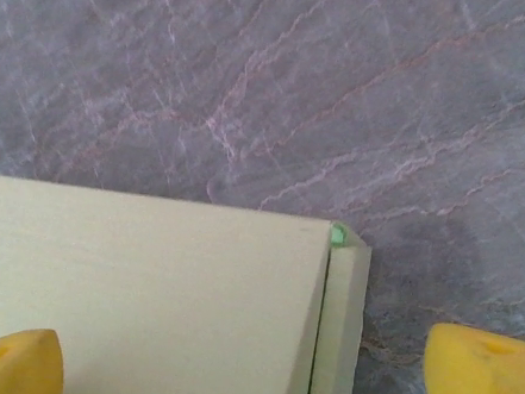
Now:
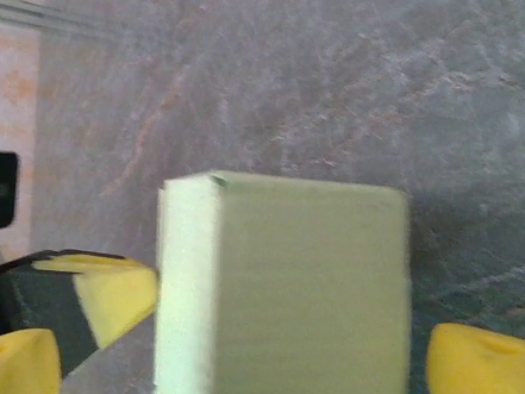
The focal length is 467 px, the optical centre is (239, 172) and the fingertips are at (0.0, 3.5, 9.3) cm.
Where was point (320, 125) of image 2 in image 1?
[26, 166]
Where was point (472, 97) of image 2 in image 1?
[152, 129]
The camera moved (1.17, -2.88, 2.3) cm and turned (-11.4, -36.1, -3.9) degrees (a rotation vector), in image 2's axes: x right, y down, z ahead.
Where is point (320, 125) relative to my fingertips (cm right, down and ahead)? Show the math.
In image 1: (26, 166)
Lens distortion: small
With the camera's turn undone = (26, 166) rotated by (11.4, 36.1, 3.9) degrees = (338, 68)
Parallax in y = 68 - 125 = -57 px
Pixels from centre = 68 - 172 = -104 px
Depth = (focal length · move down - pixels from centre · move ahead) / parallax = (467 · (-2.88) - (-104) · 2.3) / (-57) = (-1344.96 - (-239.2)) / (-57) = -1105.76 / (-57) = 19.4 cm
Right of the camera = (x - centre x) · depth / focal length = (320 - 239) · 19.4 / 467 = 3.4 cm
Down from the camera = (y - centre y) · depth / focal length = (125 - 172) · 19.4 / 467 = -2.0 cm
From the fingertips = (right, down, depth) - fingertips = (3.4, -2.0, 19.4) - (0.0, 3.5, 9.3) = (3.4, -5.5, 10.1) cm
Would the fingertips close on that exact spot? no
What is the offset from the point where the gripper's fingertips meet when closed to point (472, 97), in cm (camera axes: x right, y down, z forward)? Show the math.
In image 1: (152, 129)
Lens distortion: small
With the camera's turn undone = (152, 129) rotated by (11.4, 36.1, 3.9) degrees = (474, 25)
Parallax in y = 25 - 97 = -72 px
Pixels from centre = 25 - 172 = -147 px
Depth = (focal length · move down - pixels from centre · move ahead) / parallax = (467 · (-2.88) - (-147) · 2.3) / (-72) = (-1344.96 - (-338.1)) / (-72) = -1006.86 / (-72) = 14.0 cm
Right of the camera = (x - centre x) · depth / focal length = (472 - 239) · 14.0 / 467 = 7.0 cm
Down from the camera = (y - centre y) · depth / focal length = (97 - 172) · 14.0 / 467 = -2.2 cm
From the fingertips = (right, down, depth) - fingertips = (7.0, -2.2, 14.0) - (0.0, 3.5, 9.3) = (7.0, -5.7, 4.7) cm
Would the fingertips close on that exact spot? no
